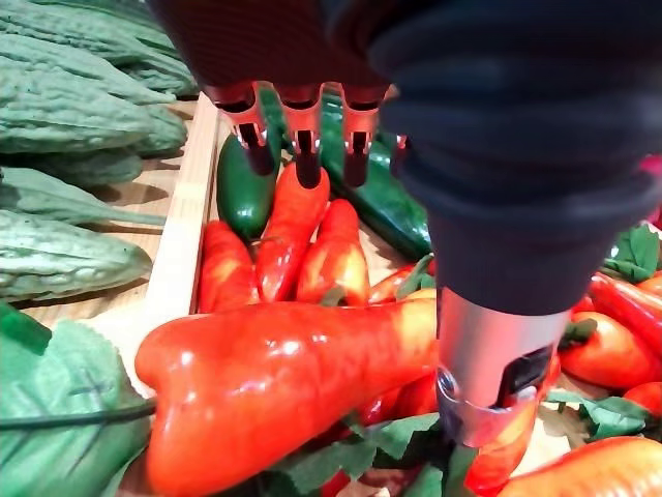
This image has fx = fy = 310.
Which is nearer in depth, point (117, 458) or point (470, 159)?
point (470, 159)

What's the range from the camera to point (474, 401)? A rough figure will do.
around 72 mm

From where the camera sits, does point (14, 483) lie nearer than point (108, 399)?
yes

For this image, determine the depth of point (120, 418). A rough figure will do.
around 93 mm

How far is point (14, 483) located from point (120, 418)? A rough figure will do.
around 40 mm

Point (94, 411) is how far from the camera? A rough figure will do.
around 87 mm

